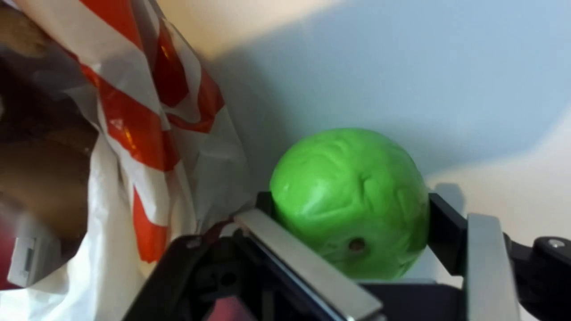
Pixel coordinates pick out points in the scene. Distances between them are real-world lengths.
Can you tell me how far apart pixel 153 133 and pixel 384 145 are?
9.4cm

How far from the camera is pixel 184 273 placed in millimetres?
90

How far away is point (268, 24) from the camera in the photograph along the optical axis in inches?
7.08

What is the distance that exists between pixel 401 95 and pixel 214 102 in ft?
0.345

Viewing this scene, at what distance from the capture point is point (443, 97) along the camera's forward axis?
0.614ft

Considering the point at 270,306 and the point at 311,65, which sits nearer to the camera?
the point at 270,306

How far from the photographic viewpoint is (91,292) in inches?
4.93

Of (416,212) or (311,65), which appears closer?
(416,212)

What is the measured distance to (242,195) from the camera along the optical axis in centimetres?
17.9

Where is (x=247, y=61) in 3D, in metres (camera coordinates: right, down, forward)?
(-0.022, -0.058, 0.186)

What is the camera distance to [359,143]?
13.7cm

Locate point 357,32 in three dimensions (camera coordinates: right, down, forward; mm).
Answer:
(39, -71, 179)

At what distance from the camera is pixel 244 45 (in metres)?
0.184

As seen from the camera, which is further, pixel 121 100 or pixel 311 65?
pixel 311 65

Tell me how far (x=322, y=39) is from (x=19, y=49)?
13.5 centimetres

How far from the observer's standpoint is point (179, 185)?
13.9 cm

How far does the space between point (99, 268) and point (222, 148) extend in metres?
0.074

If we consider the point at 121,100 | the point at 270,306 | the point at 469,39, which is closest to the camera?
the point at 270,306

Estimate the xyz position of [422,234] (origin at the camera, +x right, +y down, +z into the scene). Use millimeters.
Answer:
(56, 30, 135)

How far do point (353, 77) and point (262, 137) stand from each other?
63 millimetres

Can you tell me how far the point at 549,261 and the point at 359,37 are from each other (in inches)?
5.21

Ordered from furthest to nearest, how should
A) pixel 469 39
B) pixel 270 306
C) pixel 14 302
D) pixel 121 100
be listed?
1. pixel 469 39
2. pixel 14 302
3. pixel 121 100
4. pixel 270 306

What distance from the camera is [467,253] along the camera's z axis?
10.9 cm
